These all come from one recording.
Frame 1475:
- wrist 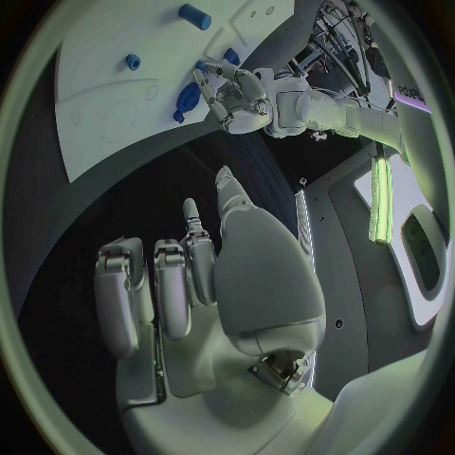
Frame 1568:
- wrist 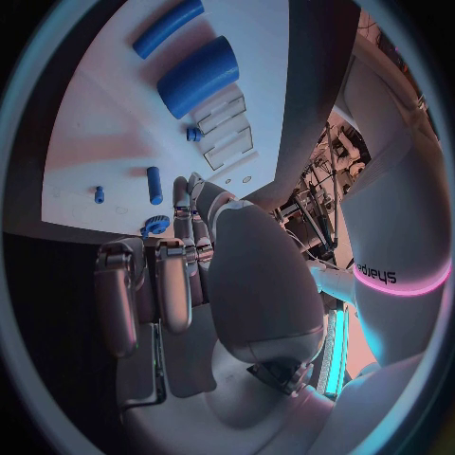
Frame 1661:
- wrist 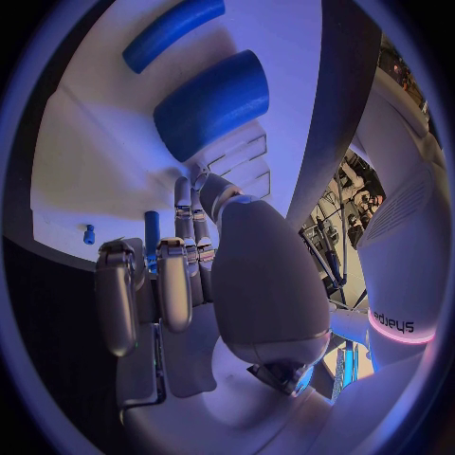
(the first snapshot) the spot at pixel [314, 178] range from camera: 217 centimetres
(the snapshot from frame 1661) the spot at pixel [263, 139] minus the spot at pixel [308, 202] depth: -20 centimetres
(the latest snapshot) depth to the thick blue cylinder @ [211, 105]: 5 centimetres
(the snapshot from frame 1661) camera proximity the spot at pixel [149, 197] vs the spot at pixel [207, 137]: The spot at pixel [207, 137]
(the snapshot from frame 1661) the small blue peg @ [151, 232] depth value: 11 centimetres
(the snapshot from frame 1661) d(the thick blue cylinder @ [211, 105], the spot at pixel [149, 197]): 9 centimetres
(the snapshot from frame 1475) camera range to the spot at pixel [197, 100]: 22 centimetres
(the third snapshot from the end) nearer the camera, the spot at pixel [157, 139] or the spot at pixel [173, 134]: The spot at pixel [157, 139]
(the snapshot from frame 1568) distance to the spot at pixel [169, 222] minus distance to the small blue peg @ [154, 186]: 16 centimetres
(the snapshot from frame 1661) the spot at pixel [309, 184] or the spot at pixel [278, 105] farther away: The spot at pixel [309, 184]
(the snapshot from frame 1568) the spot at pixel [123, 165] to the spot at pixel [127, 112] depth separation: 4 centimetres
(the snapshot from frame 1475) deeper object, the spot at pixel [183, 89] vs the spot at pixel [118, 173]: The spot at pixel [118, 173]
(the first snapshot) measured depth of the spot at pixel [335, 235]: 133 centimetres
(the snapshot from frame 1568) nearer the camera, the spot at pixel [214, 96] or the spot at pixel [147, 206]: The spot at pixel [214, 96]
